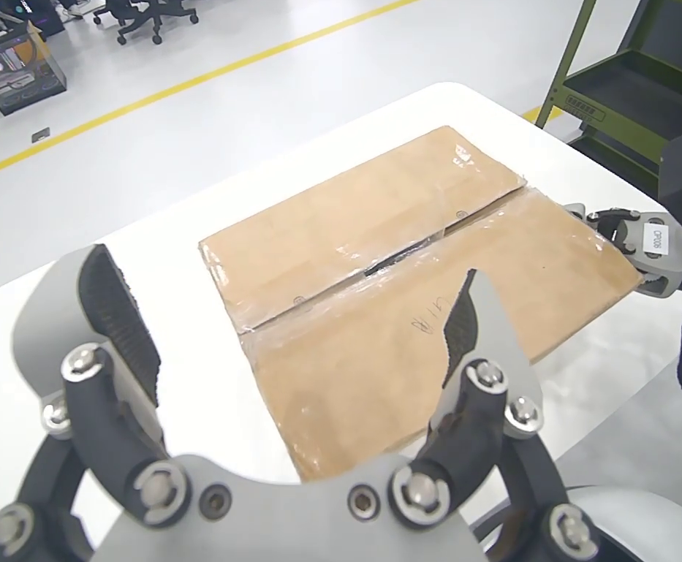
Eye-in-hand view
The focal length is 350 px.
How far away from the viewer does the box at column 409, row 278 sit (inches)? I'd say 11.8 in.
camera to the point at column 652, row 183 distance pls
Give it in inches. I'd estimate 46.1 in.
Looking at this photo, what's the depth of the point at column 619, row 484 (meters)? Roughly 0.895 m from the viewpoint.
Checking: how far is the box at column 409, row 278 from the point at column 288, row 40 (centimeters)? Best guess: 253.8 cm.
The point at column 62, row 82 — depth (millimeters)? The camera is 2066 mm from the point at column 62, row 82.
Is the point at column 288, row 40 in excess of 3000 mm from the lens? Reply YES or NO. NO
